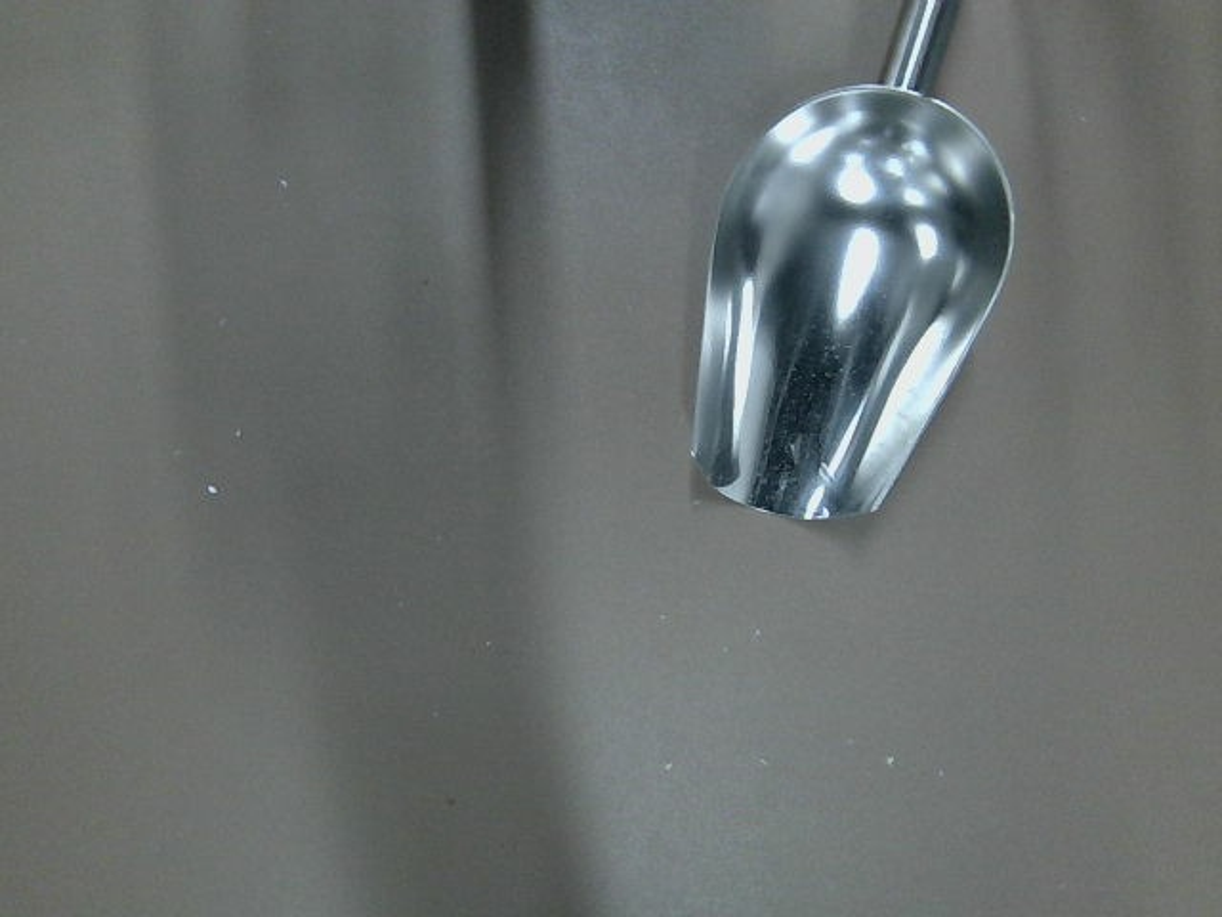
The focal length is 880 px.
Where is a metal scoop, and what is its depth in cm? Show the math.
Pixel: (863, 243)
Edge pixels: (719, 228), (1000, 284)
Size in pixels = sqrt((1000 - 719)^2 + (284 - 228)^2) = 287 px
Actual size ≈ 9.5 cm
Distance from the camera = focal length * actual size / size in pixels = 880 * 9.5 / 287 = 29.1 cm
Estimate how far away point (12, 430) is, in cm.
33.4
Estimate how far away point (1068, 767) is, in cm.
33.1
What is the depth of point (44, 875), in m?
0.336
